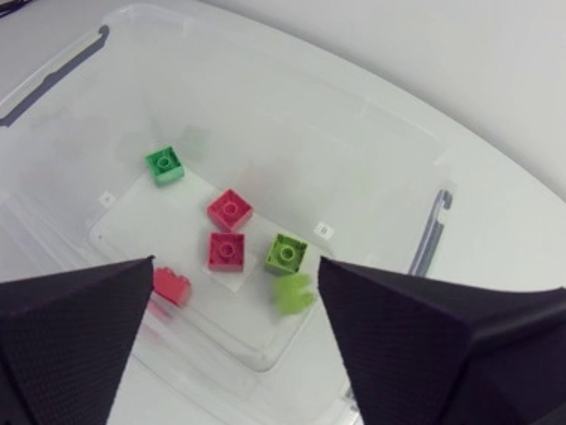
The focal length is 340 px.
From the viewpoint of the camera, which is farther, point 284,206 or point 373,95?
point 373,95

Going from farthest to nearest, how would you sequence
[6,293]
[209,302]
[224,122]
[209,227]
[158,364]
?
[209,227], [209,302], [224,122], [158,364], [6,293]

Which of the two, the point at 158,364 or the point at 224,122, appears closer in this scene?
the point at 158,364

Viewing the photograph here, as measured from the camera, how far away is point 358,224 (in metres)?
0.28

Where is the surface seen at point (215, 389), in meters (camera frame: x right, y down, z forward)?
(-0.024, 0.070, 0.119)

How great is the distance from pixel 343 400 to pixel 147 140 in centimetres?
30.5

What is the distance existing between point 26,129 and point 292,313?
10.69 inches

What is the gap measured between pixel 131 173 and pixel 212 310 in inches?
6.59

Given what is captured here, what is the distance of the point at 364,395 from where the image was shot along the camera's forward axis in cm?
8.4

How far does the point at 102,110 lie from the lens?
26.0cm

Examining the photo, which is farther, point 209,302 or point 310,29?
point 310,29

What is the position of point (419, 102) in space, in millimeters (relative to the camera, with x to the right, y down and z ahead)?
(204, -154, 454)

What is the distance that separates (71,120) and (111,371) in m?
0.23

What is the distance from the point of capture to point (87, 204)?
304mm

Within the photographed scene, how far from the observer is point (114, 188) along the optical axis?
1.078ft

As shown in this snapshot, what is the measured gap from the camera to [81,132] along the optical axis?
9.87 inches

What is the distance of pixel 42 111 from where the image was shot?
0.20 m

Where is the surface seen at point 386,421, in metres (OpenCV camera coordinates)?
(0.027, 0.053, 0.072)

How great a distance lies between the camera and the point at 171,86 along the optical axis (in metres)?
0.27

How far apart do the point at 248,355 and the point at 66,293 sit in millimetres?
255

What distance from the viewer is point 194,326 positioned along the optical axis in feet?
0.95

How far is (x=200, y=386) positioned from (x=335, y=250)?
225 millimetres

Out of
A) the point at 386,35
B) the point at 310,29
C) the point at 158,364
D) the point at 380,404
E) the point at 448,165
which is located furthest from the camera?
the point at 310,29
